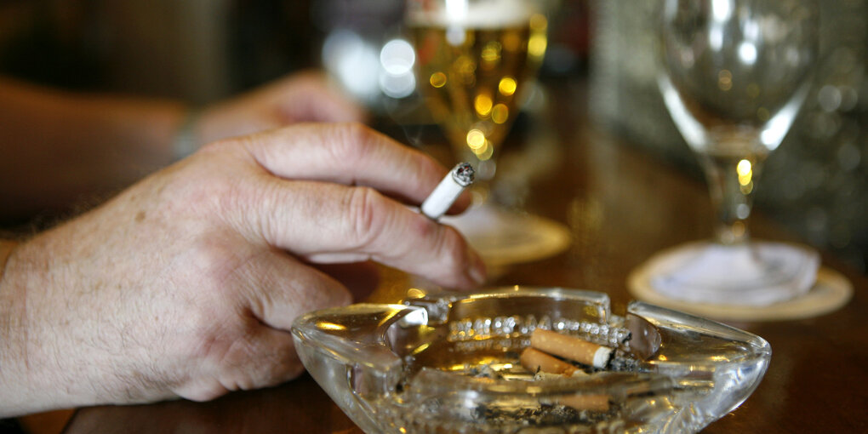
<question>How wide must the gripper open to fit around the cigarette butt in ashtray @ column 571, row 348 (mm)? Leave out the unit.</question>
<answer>7</answer>
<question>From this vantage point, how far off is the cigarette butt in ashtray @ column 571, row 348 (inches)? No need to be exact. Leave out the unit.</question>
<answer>16</answer>
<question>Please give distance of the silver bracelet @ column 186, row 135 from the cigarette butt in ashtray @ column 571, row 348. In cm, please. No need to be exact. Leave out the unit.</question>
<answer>51</answer>
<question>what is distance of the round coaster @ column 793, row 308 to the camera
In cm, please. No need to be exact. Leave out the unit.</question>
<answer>51</answer>
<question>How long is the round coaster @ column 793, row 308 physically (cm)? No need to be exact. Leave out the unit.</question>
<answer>9</answer>
